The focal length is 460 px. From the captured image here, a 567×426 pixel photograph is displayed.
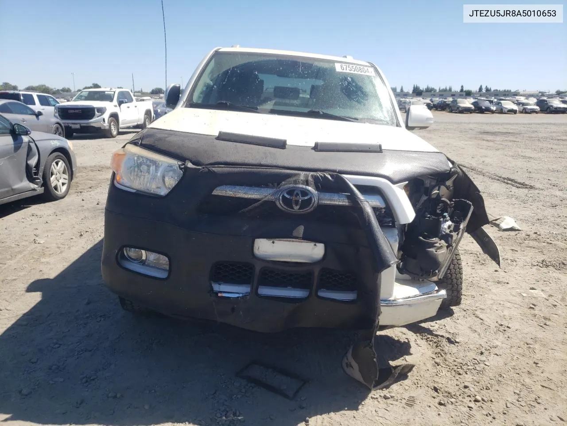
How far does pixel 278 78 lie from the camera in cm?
429

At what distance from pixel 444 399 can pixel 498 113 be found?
173ft

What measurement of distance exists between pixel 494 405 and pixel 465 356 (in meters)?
0.52

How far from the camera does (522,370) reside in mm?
3029

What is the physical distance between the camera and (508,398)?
2738mm

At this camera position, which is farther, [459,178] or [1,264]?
[1,264]

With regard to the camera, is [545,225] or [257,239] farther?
[545,225]

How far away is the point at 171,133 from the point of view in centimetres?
292

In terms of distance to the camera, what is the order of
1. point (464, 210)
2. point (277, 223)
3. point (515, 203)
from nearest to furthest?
point (277, 223) → point (464, 210) → point (515, 203)

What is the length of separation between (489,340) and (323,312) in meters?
1.62

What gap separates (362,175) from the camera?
252 cm

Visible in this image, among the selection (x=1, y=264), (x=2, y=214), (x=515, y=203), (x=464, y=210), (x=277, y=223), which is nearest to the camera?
(x=277, y=223)

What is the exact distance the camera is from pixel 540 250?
5.33 m

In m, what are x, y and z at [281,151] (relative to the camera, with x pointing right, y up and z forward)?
(-0.01, 0.36, 2.67)

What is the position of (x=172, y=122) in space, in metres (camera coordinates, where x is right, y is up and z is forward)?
(-0.79, 0.64, 3.29)

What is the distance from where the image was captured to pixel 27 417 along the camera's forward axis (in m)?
2.37

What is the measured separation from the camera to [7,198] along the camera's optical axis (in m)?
5.75

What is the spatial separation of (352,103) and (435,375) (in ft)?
7.68

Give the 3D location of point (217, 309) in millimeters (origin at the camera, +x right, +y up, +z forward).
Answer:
(-359, -520, 2510)

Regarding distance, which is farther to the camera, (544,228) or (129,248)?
(544,228)

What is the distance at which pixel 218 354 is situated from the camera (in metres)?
3.03

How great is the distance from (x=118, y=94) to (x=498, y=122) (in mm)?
25759

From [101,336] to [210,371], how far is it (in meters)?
0.87
